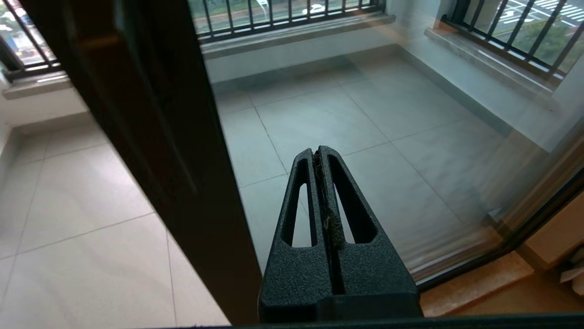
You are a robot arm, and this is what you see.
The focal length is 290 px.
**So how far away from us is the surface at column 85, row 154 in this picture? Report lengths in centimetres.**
157.6

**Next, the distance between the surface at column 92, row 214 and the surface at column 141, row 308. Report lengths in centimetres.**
54.0

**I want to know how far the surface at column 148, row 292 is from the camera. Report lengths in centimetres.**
109.2

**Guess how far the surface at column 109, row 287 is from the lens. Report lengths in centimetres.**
110.4

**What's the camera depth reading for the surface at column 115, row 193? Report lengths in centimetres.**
140.0

